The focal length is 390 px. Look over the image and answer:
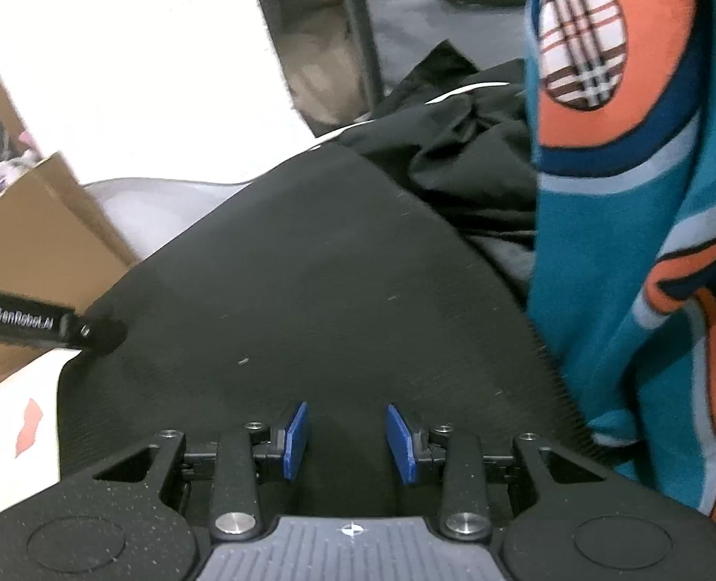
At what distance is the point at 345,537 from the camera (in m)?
0.053

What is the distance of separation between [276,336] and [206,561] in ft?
0.521

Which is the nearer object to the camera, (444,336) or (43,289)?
(444,336)

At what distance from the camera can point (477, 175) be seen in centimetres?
30.5

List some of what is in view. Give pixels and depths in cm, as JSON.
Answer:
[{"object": "folded black knit garment", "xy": [332, 287], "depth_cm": 22.1}]

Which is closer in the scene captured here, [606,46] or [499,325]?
[606,46]

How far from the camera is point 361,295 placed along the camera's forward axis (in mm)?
214

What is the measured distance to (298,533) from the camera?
0.053 m

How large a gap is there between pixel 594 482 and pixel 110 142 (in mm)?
401

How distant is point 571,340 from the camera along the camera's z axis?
165 millimetres

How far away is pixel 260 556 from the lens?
4.7 cm

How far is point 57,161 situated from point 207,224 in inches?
6.67

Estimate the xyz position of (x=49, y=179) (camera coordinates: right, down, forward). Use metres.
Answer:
(-0.271, -0.104, 0.258)

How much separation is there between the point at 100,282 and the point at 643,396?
457 millimetres

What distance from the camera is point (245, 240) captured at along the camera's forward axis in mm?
258

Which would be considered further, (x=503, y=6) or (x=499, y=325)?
(x=503, y=6)

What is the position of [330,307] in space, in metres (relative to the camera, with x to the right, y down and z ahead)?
(-0.015, 0.009, 0.211)

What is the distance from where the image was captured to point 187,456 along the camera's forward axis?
0.081 meters
